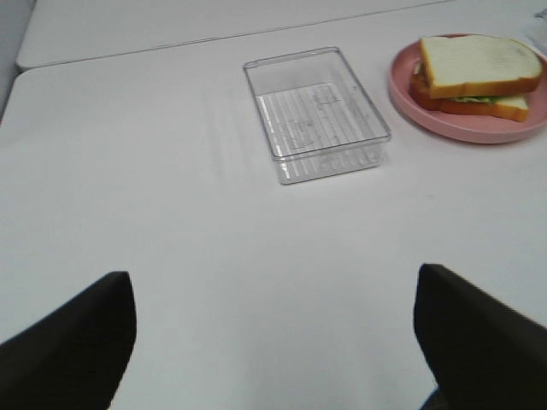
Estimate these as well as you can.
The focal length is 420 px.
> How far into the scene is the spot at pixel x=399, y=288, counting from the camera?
Around 15 inches
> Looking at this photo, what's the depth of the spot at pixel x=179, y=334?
Around 15 inches
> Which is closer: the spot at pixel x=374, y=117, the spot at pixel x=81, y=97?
The spot at pixel x=374, y=117
